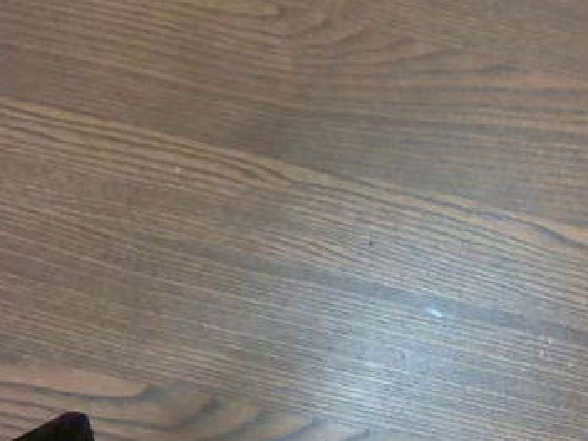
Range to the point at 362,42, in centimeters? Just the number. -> 41.5
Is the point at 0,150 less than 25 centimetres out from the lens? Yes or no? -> no
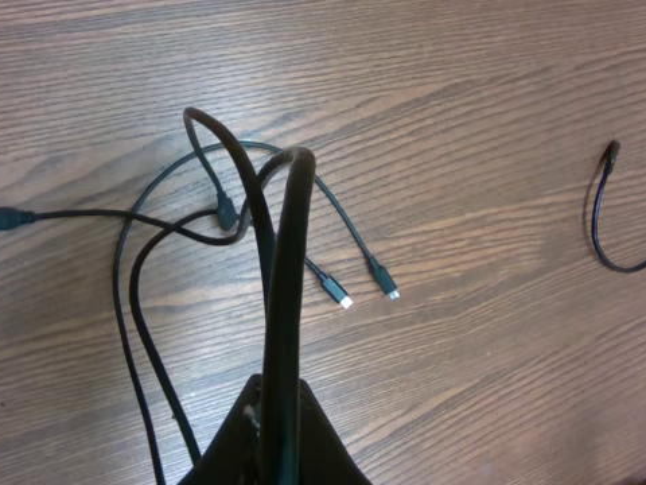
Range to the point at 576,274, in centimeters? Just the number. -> 48.0
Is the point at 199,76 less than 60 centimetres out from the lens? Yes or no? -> yes
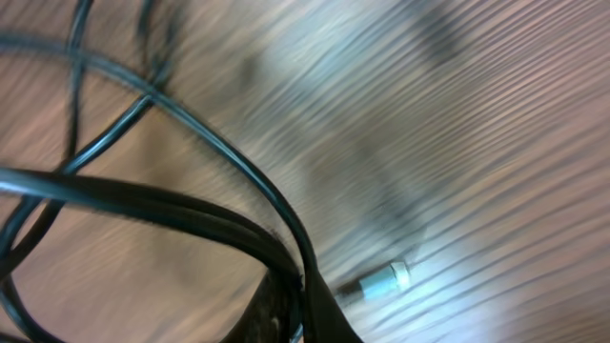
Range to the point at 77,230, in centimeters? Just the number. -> 21.4
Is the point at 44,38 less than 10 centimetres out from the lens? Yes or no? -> no
